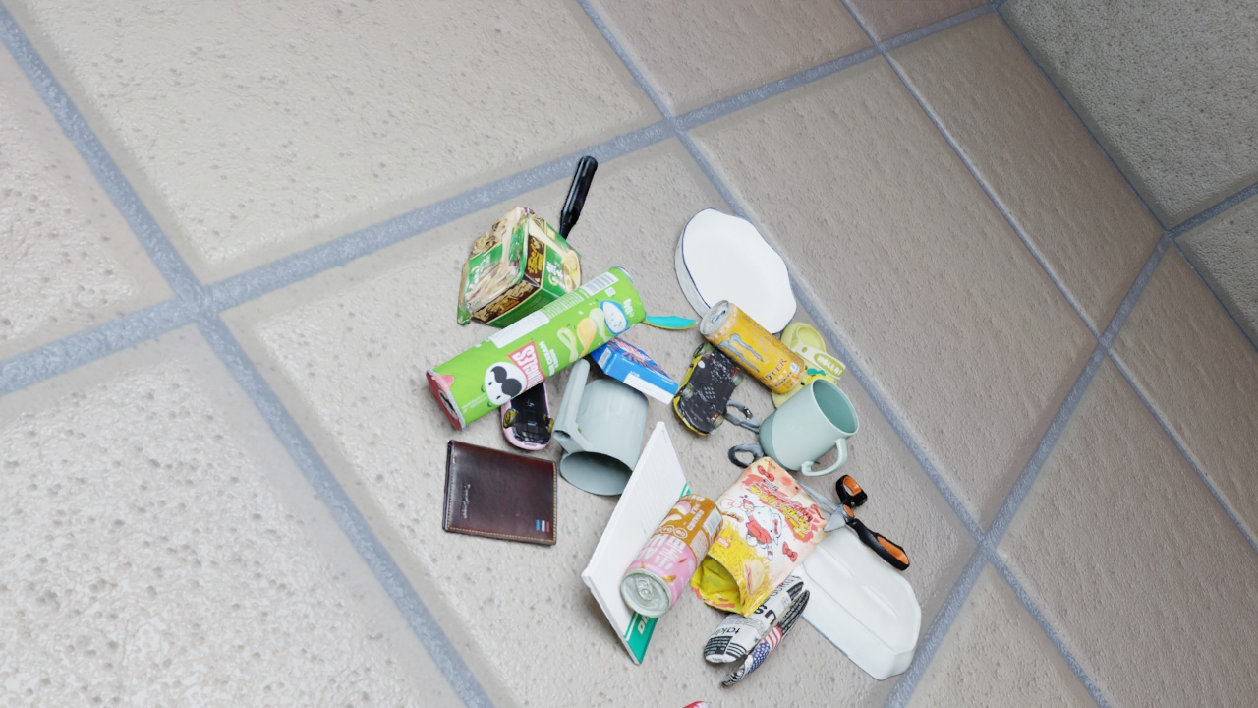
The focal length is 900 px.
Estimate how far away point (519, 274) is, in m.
0.970
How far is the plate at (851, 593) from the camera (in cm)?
114.2
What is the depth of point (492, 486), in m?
0.916
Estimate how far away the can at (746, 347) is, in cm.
118.4
